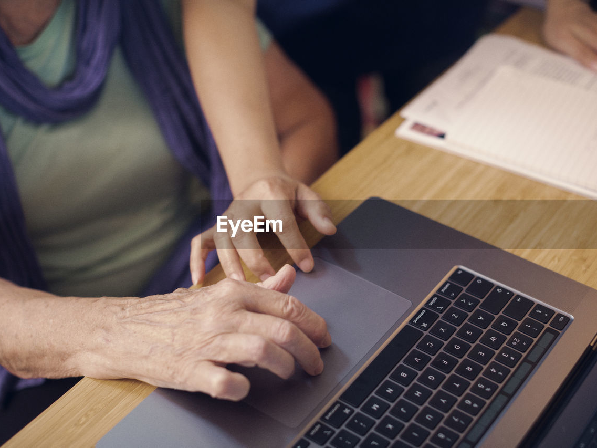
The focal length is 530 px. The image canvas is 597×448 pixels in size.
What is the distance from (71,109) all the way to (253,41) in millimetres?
326

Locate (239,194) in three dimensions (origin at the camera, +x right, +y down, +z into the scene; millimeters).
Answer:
(-84, -42, 762)

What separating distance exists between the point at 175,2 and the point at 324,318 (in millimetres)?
673

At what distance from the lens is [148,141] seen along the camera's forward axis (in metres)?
0.93

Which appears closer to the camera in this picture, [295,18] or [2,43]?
[2,43]

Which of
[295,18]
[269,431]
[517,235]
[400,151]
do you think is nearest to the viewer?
[269,431]

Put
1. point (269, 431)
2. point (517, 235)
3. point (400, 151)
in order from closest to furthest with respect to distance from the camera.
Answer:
point (269, 431), point (517, 235), point (400, 151)

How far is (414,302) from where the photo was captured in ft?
1.98

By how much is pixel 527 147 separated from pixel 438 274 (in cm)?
30

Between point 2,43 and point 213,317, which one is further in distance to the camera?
point 2,43

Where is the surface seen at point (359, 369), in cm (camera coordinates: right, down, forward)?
(6, 15, 54)

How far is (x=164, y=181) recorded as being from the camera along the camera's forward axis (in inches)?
38.3

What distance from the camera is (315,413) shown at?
1.67 feet

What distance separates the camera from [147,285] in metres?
0.98

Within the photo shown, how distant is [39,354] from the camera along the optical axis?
0.61m

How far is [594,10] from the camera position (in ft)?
3.55

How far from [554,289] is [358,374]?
26 cm

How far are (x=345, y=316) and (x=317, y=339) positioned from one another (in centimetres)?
5

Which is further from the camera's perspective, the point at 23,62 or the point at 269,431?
the point at 23,62

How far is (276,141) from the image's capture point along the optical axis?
0.85m

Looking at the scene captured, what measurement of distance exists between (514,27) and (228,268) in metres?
0.81

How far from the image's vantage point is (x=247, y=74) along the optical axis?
0.90 metres

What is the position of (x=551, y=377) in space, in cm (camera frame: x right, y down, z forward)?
(25, 15, 53)
